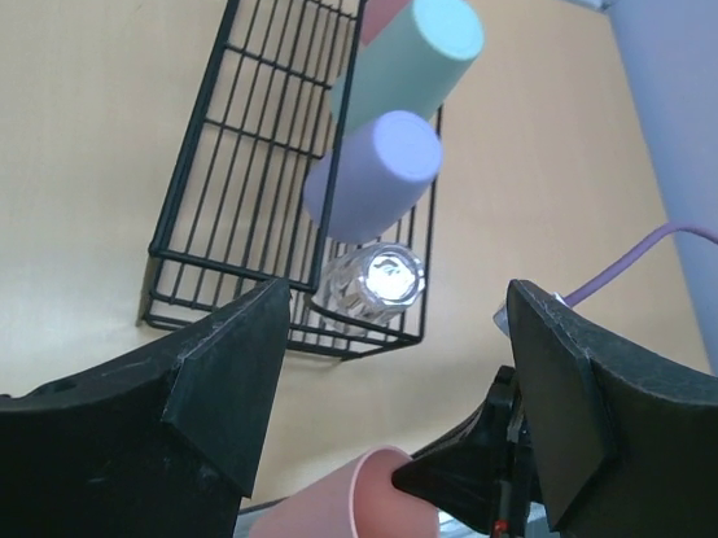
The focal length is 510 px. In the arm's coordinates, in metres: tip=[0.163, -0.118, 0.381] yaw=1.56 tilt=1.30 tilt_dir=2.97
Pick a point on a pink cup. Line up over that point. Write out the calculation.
Pink cup: at (346, 493)
Where the gripper would land: (212, 384)
Gap right in the image: about 0.065 m
Gap up in the image: about -0.076 m
Image right, in the arm's axes = (cos(yaw), sin(yaw)) = (cos(1.56), sin(1.56)) = (0.011, 1.000)
Image up, in the arm's axes = (-sin(yaw), cos(yaw)) = (-1.000, 0.011)
Move = gap right * image right + gap up * image up = 0.065 * (0.011, 1.000) + (-0.076) * (-1.000, 0.011) = (0.077, 0.064) m
Target = tip + move = (0.163, -0.118) + (0.077, 0.064) = (0.240, -0.054) m
Length of the move = sqrt(0.077^2 + 0.064^2) = 0.100 m
Lined up before moving (within 0.02 m)? 0.100 >= 0.02, so no
